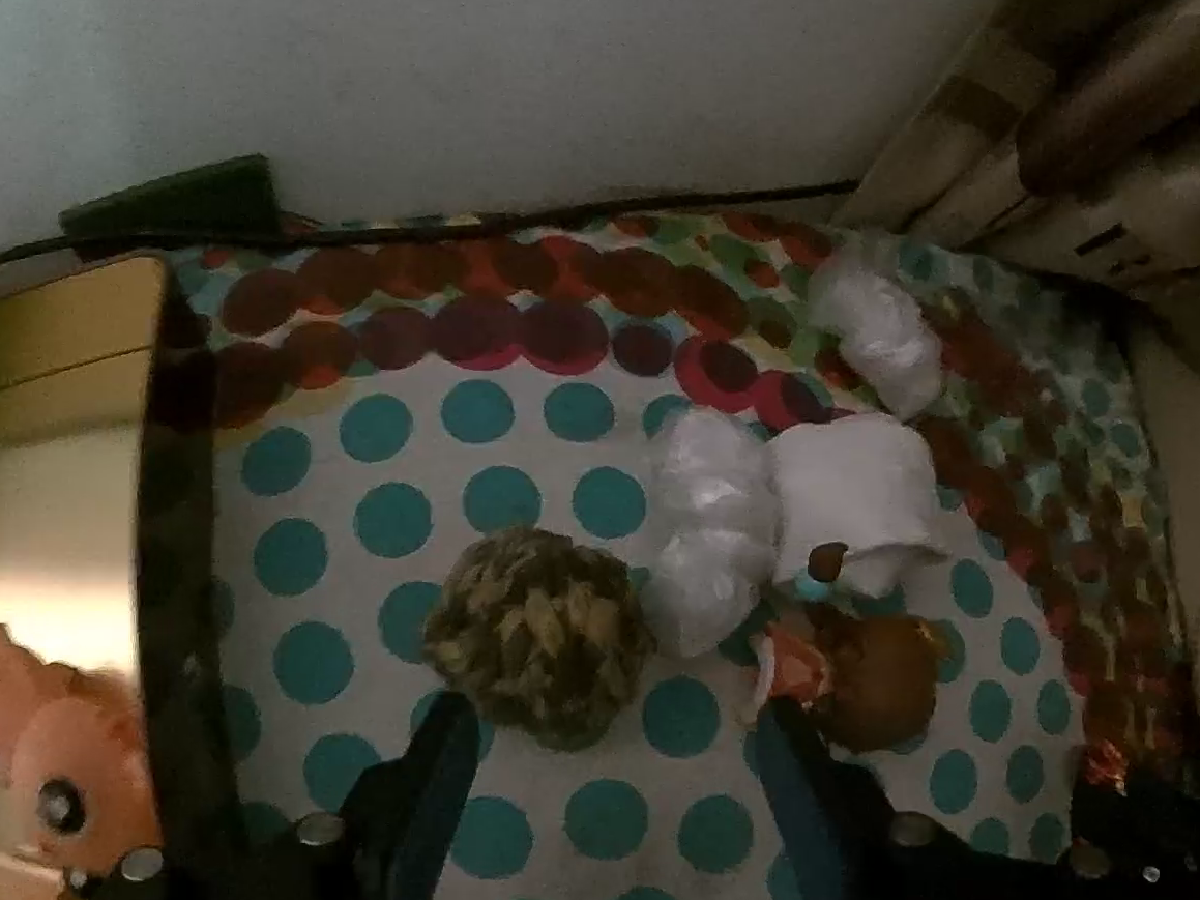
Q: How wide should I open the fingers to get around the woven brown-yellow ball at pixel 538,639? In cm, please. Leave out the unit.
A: 5.2
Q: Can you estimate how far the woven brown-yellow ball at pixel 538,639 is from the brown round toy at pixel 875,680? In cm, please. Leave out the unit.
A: 9.8
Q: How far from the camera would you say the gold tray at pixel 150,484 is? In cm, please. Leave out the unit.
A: 12.4
